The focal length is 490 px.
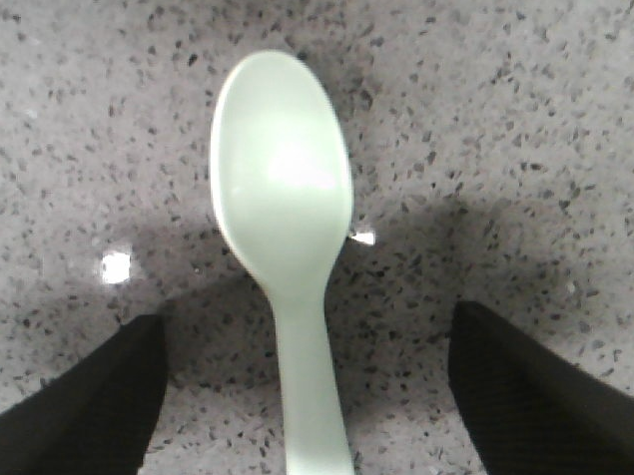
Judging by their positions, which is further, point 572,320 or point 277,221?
point 572,320

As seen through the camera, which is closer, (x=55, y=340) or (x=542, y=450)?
(x=542, y=450)

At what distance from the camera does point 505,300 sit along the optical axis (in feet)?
0.43

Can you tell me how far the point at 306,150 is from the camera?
0.11 m

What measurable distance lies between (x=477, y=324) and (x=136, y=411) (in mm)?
70

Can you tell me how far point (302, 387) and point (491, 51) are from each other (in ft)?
0.31

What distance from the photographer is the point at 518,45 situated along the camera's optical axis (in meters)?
0.12

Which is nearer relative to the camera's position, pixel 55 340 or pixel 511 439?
pixel 511 439

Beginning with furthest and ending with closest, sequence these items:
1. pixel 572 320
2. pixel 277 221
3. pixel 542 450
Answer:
pixel 572 320 > pixel 277 221 > pixel 542 450

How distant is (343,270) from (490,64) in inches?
2.44

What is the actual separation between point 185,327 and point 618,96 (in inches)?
4.82

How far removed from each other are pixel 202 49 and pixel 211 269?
53 mm

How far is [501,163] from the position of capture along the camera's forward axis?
12.5 centimetres

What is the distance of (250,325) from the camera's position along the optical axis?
12.6 centimetres

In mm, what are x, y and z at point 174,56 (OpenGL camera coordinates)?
(-33, 42, -113)

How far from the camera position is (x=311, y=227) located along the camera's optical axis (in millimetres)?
114

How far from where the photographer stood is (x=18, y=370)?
0.12m

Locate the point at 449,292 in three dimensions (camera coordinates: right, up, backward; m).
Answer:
(0.034, -0.014, -0.130)

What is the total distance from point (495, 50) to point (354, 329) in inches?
3.04

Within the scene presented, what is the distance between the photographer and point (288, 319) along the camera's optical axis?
118 millimetres

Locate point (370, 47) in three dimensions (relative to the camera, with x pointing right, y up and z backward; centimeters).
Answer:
(1.3, 4.5, -11.7)

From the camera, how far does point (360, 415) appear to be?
0.13 m

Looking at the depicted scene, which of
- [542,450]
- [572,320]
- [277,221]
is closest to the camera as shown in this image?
[542,450]
